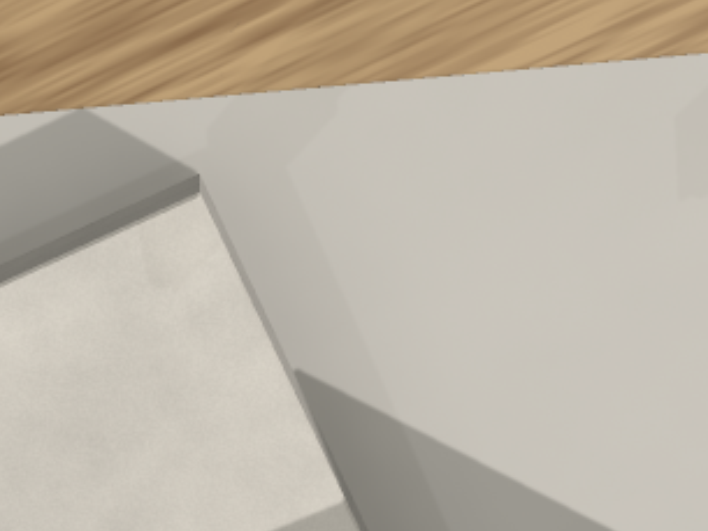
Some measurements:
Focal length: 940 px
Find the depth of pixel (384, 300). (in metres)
Approx. 0.242 m.
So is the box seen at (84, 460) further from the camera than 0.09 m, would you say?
Yep.
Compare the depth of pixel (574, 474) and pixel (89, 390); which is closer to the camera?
Pixel (89, 390).
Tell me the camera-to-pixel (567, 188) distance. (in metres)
Approx. 0.242 m.
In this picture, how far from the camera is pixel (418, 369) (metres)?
Approx. 0.249 m.
